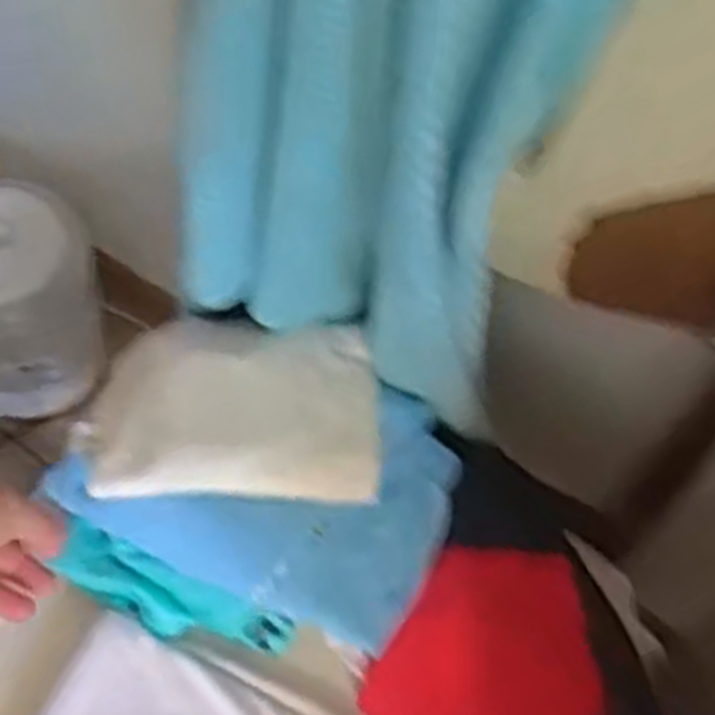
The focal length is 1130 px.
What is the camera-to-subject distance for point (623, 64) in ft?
1.898

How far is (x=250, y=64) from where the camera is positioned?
659 mm

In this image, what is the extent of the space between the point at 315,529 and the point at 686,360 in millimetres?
320

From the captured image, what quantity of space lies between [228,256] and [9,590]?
26.3 centimetres

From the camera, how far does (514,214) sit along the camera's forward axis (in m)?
0.698

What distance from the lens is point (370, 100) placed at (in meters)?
0.639

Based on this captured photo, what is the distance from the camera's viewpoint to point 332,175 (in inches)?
27.43

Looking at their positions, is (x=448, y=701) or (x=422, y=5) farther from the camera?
(x=448, y=701)

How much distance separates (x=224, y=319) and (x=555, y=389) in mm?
279

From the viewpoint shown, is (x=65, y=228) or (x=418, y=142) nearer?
(x=418, y=142)

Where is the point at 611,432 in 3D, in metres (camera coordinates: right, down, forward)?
(0.207, 0.061, 0.933)

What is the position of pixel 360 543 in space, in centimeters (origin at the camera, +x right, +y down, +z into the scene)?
(0.2, 12.9, 79.8)

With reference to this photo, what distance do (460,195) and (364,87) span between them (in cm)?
8.4

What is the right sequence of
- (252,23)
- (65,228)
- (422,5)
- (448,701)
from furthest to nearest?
1. (65,228)
2. (448,701)
3. (252,23)
4. (422,5)

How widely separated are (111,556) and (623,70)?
1.552 feet

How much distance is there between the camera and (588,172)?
25.32 inches

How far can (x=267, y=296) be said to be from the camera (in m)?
0.795

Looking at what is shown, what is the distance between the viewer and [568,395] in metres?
0.929

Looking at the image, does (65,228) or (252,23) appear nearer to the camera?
(252,23)

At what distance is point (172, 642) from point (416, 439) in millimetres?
223

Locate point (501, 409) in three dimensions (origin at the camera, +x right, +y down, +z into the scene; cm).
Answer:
(12.1, 4.3, 95.8)

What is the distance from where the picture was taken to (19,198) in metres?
1.173

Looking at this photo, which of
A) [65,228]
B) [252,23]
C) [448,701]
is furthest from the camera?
[65,228]
